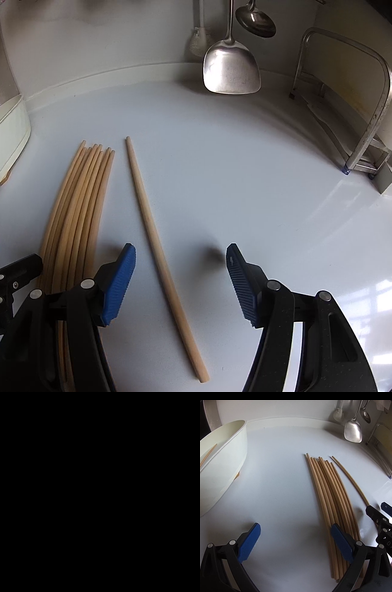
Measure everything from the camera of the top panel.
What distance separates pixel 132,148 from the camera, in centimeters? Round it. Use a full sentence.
From where the picture was taken, pixel 132,148 is about 19 cm away.
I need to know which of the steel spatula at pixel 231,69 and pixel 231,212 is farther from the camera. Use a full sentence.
Ranking the steel spatula at pixel 231,69 and pixel 231,212 by depth, the farther comes out as the steel spatula at pixel 231,69.
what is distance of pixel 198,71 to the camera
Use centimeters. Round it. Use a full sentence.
Along the camera's viewing axis, pixel 198,71 is 30 cm out.
